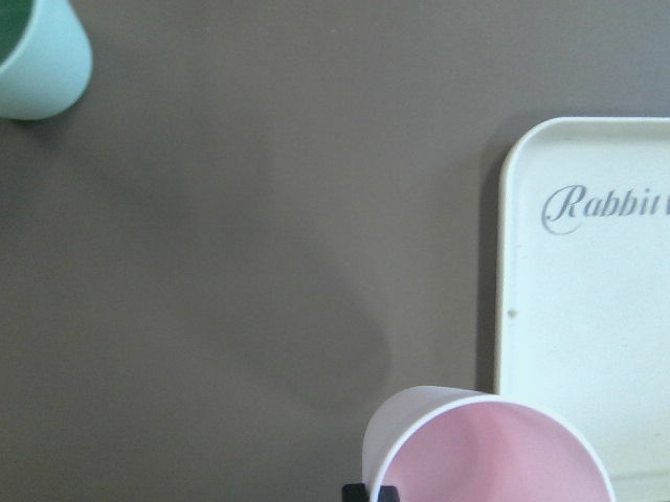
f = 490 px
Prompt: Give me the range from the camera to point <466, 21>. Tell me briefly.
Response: Point <466, 21> has a depth from the camera of 26.3 centimeters.

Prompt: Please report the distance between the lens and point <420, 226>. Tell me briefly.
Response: From the lens, point <420, 226> is about 26.7 centimeters away.

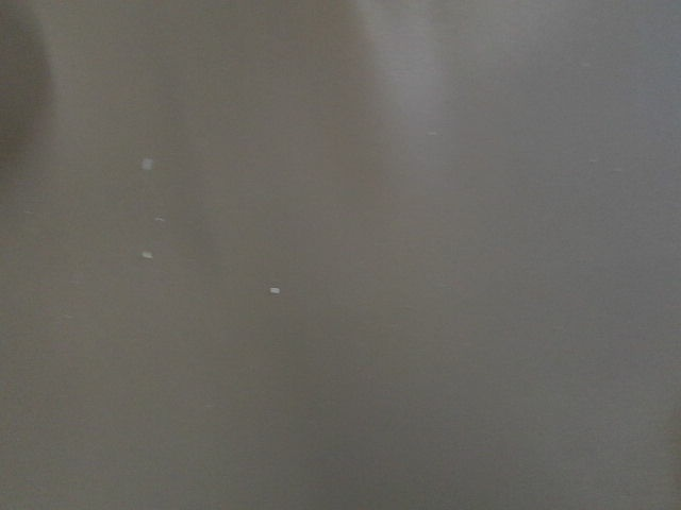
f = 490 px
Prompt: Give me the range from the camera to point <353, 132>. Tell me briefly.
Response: Point <353, 132> has a depth from the camera of 33.2 centimeters.

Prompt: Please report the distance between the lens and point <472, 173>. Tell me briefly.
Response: From the lens, point <472, 173> is about 33.3 centimeters away.

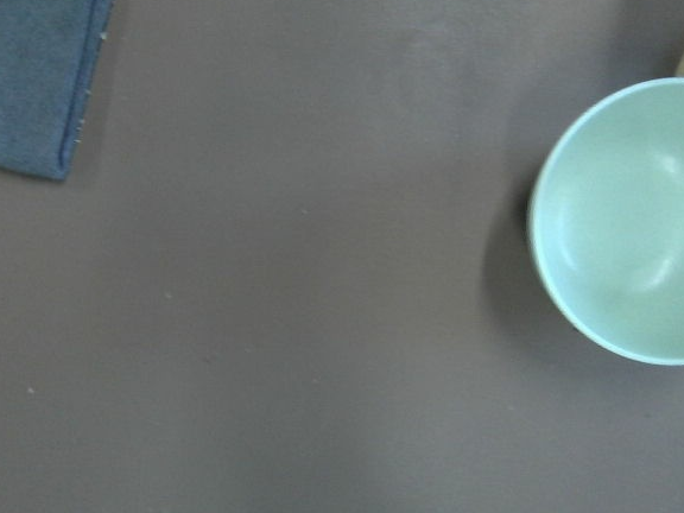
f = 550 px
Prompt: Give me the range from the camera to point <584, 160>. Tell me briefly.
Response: Point <584, 160> has a depth from the camera of 28.7 centimeters.

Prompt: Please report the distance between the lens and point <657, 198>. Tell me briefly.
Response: From the lens, point <657, 198> is about 29.8 centimeters away.

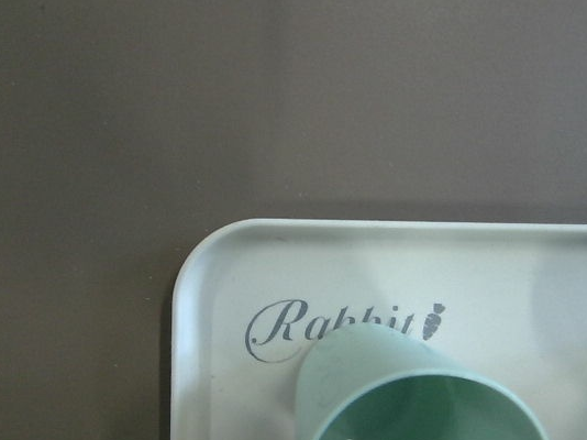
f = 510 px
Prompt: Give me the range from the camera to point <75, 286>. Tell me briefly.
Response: Point <75, 286> has a depth from the camera of 21.2 centimeters.

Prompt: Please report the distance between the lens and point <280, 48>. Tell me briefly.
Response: From the lens, point <280, 48> is about 21.4 centimeters away.

